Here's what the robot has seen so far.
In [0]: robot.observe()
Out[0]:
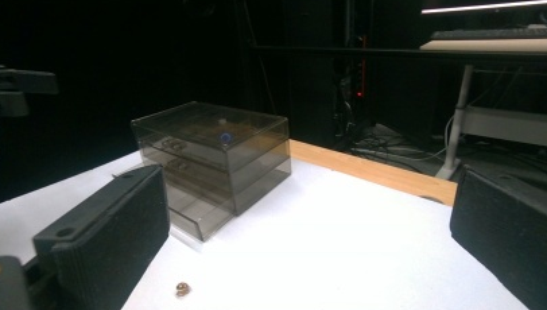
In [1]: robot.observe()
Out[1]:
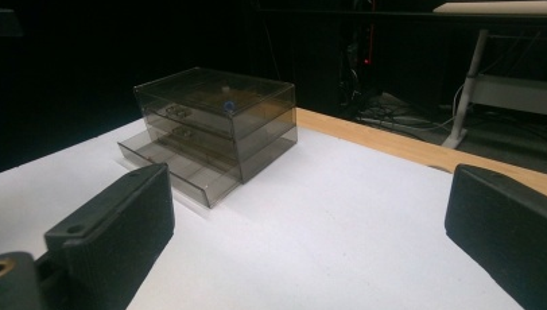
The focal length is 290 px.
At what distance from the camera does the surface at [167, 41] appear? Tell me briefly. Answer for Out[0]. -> It's 106.7 cm away.
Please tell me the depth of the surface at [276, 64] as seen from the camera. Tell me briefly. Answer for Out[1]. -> Maybe 166.9 cm.
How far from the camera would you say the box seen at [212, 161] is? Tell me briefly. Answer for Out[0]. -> It's roughly 39.2 cm from the lens.
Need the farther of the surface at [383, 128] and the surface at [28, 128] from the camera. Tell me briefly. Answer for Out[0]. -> The surface at [383, 128] sits farther back.
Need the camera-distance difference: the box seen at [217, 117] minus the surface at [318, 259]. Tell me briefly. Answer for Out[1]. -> The gap is 7.7 cm.
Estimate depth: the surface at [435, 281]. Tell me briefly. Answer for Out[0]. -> The depth is 29.3 cm.
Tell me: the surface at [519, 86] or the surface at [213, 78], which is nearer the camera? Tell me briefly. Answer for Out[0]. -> The surface at [213, 78] is closest.
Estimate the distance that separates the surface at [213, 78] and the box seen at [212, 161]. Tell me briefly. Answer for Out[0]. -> Around 97.2 cm.
